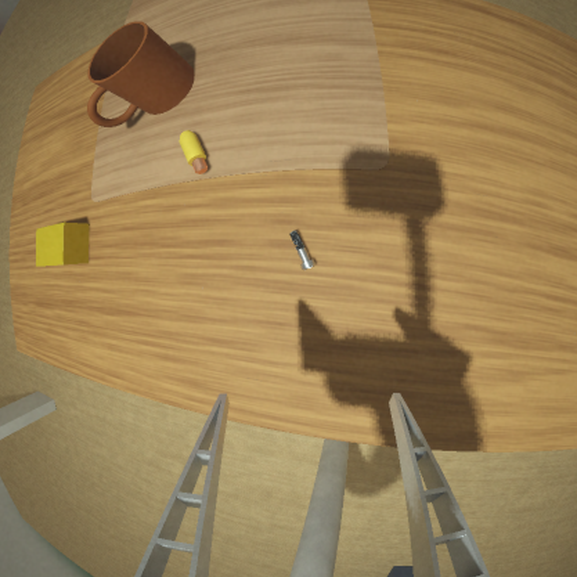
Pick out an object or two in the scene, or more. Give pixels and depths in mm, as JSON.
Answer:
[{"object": "mug", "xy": [144, 75], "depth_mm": 200}, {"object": "block", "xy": [62, 244], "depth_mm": 265}, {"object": "bolt", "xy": [302, 251], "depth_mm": 241}, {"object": "plug", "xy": [193, 151], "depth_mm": 245}]

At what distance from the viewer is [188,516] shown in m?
1.29

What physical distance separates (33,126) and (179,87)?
0.35 metres

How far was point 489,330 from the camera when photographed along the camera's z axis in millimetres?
220

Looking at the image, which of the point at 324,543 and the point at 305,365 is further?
the point at 324,543

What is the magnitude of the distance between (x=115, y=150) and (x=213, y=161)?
0.470 ft

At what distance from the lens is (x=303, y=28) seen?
228 mm

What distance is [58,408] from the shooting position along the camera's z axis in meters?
1.47

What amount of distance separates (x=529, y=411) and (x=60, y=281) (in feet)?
1.95

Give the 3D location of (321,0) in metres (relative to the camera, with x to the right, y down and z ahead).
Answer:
(0.041, -0.327, 0.219)

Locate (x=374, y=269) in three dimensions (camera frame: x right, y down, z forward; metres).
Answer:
(0.072, -0.017, 0.240)

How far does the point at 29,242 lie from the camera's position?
13.36 inches

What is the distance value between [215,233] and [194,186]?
5.5cm

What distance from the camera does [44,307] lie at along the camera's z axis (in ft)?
1.11

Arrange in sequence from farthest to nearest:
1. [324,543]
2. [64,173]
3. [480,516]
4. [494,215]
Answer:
[480,516] → [324,543] → [64,173] → [494,215]

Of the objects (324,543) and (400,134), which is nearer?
(400,134)

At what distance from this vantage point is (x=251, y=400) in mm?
274

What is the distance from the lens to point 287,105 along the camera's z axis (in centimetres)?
24.1
